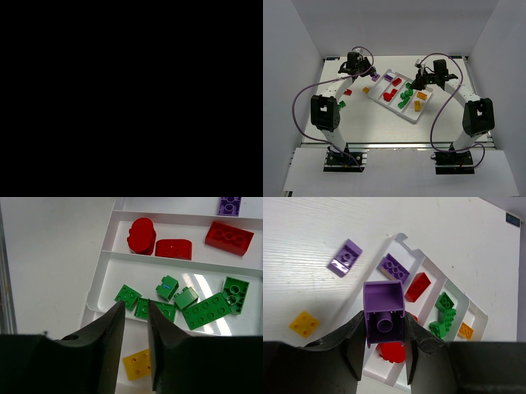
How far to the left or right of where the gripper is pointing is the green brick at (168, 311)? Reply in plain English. Roughly 4.3 cm right.
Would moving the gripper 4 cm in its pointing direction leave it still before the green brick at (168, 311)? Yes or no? yes
